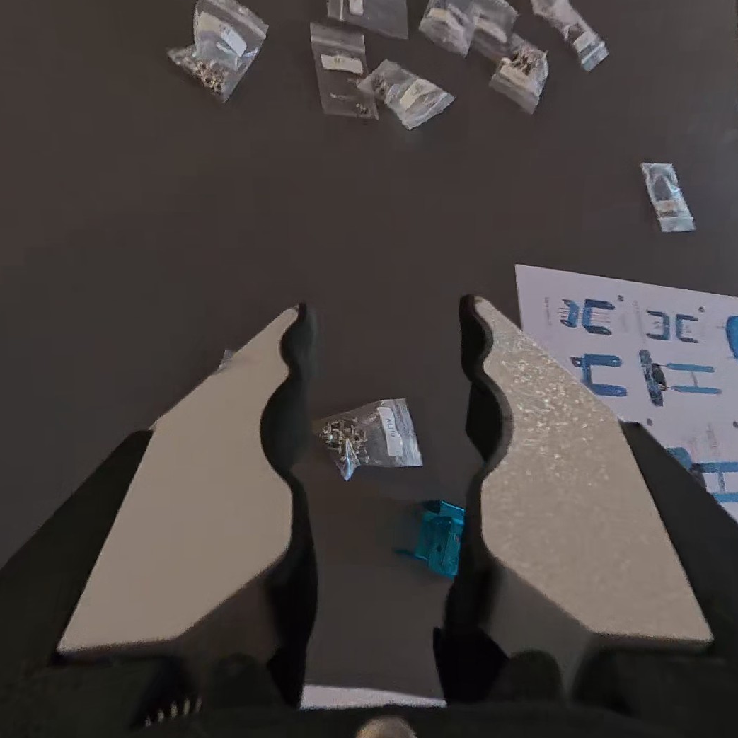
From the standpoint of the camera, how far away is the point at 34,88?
0.307 metres

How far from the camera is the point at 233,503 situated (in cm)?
8.1

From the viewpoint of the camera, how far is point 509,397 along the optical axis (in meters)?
0.099

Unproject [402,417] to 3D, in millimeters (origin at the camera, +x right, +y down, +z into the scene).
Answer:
(20, 27, 333)

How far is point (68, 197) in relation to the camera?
301 millimetres

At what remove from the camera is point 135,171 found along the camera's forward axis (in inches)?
12.45

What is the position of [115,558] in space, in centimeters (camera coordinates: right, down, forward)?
(-3.2, 2.4, 7.4)

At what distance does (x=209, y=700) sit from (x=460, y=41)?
46.4 cm

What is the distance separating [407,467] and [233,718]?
0.918 ft

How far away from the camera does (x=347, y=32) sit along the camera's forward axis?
0.385 m

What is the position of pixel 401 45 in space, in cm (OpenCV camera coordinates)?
(2.4, -23.3, 40.4)

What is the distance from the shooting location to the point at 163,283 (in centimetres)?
30.7

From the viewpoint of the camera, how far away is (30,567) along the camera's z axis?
0.242ft

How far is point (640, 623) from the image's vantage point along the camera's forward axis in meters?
0.064
